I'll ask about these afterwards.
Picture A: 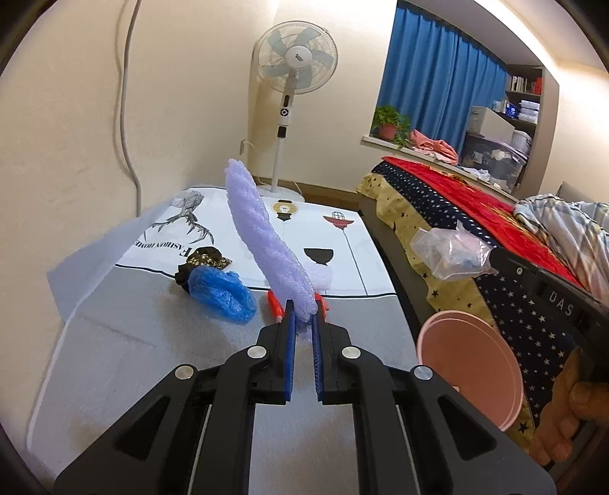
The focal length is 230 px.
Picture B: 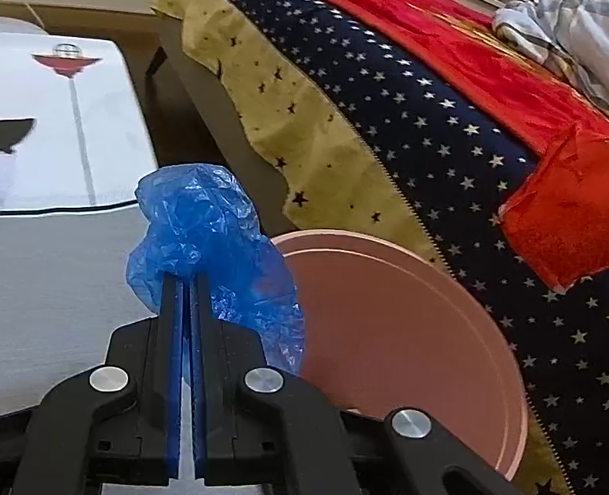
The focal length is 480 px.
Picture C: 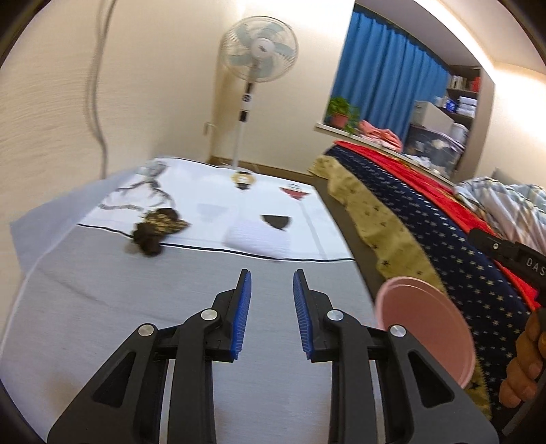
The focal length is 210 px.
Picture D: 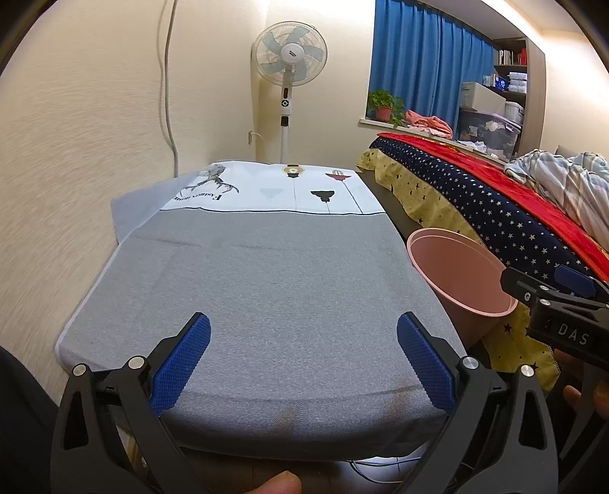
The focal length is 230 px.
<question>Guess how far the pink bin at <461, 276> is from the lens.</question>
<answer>approximately 45.6 centimeters</answer>
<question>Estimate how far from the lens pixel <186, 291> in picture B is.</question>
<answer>approximately 11.8 centimeters</answer>
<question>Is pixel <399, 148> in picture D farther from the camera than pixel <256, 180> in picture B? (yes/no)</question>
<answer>yes</answer>
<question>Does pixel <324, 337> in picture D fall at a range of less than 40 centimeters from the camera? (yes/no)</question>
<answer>yes</answer>
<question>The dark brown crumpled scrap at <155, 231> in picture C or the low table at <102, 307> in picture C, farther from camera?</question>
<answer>the dark brown crumpled scrap</answer>
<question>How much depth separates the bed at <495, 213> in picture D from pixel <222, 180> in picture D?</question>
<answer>approximately 20.4 centimeters</answer>
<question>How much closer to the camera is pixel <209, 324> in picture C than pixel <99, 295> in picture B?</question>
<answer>19.0 centimeters</answer>
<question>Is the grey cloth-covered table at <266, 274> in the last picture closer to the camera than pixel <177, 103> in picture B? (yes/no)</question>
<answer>yes</answer>
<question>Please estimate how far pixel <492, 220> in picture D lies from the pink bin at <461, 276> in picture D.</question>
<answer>approximately 15.2 centimeters</answer>
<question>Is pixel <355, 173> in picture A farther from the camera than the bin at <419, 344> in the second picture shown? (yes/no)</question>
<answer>yes</answer>
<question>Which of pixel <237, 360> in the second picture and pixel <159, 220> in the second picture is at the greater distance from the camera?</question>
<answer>pixel <159, 220> in the second picture</answer>
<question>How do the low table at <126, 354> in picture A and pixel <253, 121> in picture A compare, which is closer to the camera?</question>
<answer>the low table at <126, 354> in picture A</answer>
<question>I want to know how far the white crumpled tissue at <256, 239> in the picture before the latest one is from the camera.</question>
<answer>approximately 33.6 centimeters</answer>
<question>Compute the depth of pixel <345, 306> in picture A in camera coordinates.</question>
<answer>approximately 33.7 centimeters</answer>
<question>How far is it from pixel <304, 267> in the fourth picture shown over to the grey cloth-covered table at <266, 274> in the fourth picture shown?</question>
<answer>approximately 5.1 centimeters</answer>
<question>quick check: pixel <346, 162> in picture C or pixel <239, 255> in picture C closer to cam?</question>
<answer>pixel <239, 255> in picture C</answer>
